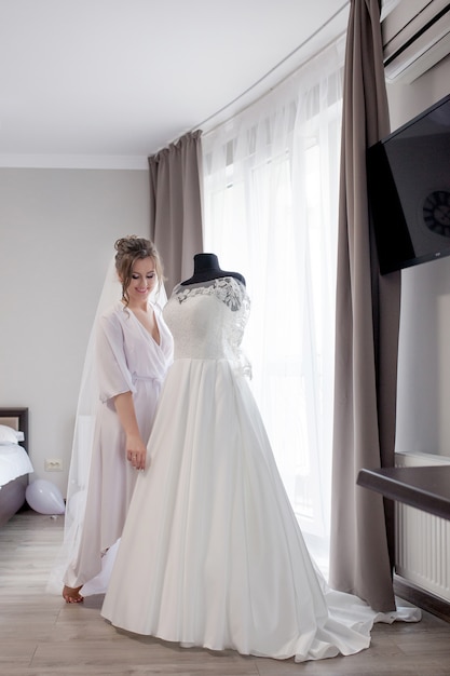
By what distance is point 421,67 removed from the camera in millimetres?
3115

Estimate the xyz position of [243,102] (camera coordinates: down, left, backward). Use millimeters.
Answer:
(-1514, -118, -4738)

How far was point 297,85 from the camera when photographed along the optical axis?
13.8ft

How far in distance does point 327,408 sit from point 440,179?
5.04ft

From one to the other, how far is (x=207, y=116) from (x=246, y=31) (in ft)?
4.11

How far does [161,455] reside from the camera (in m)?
2.73

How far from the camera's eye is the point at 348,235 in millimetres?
3273

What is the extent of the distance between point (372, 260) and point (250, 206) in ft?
5.65

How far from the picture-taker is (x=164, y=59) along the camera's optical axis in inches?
160

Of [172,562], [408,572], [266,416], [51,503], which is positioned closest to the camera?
[172,562]

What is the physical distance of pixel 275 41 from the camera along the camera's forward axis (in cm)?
388

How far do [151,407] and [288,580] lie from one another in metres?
1.00

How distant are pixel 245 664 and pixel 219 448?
0.71 meters

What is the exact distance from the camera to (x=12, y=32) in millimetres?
3713

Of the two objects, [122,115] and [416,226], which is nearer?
[416,226]

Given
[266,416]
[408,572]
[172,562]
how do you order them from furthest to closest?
[266,416] → [408,572] → [172,562]

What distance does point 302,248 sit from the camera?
404 centimetres

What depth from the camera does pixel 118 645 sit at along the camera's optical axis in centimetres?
256

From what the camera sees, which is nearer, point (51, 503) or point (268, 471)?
point (268, 471)

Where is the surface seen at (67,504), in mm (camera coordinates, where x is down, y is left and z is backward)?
(778, 736, -3445)

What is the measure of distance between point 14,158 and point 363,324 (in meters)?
3.77

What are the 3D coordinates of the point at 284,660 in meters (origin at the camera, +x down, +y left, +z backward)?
(1.05, -0.19, -2.41)

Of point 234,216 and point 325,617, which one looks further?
point 234,216
